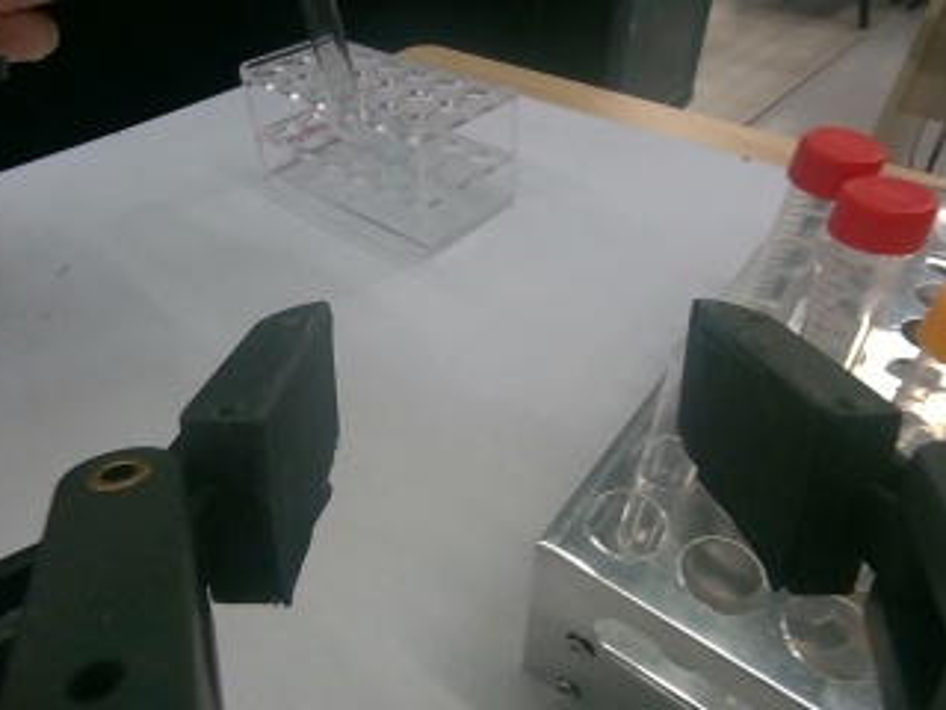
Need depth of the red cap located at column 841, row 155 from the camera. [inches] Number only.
6.3

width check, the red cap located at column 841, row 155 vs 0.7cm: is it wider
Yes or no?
yes

